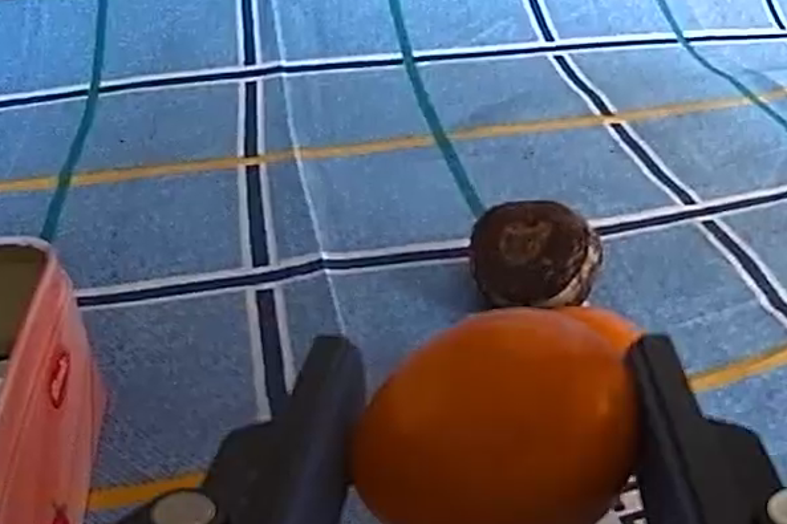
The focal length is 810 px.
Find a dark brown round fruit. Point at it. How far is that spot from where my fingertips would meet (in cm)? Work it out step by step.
Where the fingertips would meet: at (488, 364), depth ≈ 13.1 cm
Dark brown round fruit: at (531, 254), depth ≈ 23.3 cm
Forward = object depth - fingertip depth = 23.3 - 13.1 = 10.2 cm
Right of the fingertips ≈ 1.2 cm
Down from the fingertips ≈ -0.6 cm
Total distance = sqrt(forward^2 + right^2 + down^2) = sqrt(10.2^2 + 1.2^2 + (-0.6)^2) = 10.3 cm
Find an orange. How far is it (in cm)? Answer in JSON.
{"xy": [502, 439], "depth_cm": 9.3}
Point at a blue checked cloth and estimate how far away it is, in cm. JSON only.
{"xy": [259, 122], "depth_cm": 34.3}
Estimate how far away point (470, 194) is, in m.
0.299
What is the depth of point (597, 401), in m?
0.098
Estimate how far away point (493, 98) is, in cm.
37.1
